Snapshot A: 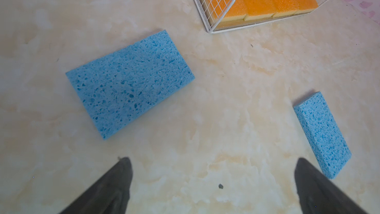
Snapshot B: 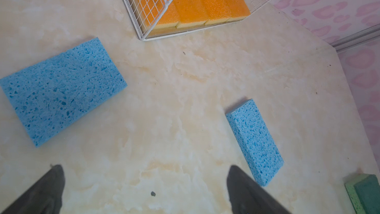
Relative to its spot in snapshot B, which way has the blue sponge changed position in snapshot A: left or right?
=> right
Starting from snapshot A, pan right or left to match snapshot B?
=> right
